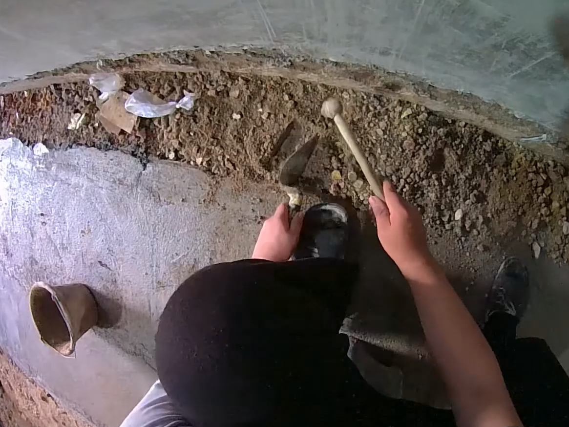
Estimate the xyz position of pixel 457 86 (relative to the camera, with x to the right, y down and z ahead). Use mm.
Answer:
(320, -241, 459)

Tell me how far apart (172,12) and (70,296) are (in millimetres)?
781

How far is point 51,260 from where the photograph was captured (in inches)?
34.04

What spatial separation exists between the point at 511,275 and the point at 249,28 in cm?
81.1

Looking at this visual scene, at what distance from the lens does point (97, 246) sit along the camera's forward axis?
2.666 feet

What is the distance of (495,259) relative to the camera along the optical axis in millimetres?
621

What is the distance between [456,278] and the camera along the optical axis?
0.64m

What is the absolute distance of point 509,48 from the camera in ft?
0.88

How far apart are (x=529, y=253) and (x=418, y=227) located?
0.47m

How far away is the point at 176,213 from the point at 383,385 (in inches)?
26.73

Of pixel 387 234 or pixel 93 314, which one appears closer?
pixel 387 234

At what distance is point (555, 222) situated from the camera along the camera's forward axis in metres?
0.58

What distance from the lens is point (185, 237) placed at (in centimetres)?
75.4

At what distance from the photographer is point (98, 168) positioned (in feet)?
2.61

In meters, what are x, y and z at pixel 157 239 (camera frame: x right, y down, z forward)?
(-0.347, 0.067, 0.768)

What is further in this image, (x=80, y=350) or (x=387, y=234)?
(x=80, y=350)

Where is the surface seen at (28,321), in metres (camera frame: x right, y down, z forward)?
(-1.158, 0.462, 0.921)

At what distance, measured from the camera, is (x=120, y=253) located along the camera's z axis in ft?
2.62

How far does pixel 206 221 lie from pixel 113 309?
1.524 feet

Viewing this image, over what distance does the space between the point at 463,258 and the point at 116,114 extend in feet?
3.37
